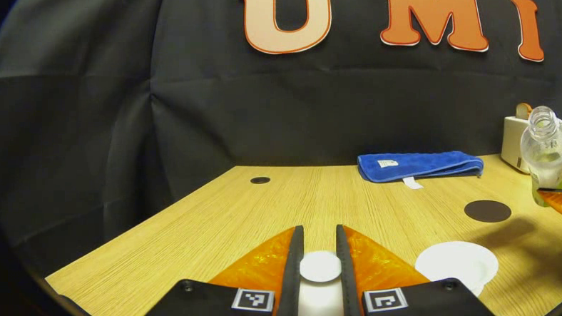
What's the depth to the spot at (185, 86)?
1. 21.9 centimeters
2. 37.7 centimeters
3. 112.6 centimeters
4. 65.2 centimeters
4
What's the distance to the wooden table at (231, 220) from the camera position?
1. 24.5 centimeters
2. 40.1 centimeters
2
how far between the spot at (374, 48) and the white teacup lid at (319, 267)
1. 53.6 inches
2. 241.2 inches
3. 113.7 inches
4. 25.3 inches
4
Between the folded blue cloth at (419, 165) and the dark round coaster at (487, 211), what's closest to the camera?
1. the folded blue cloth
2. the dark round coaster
2
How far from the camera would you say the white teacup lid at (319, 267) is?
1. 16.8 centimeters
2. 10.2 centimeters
2
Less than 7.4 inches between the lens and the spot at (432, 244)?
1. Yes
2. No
2
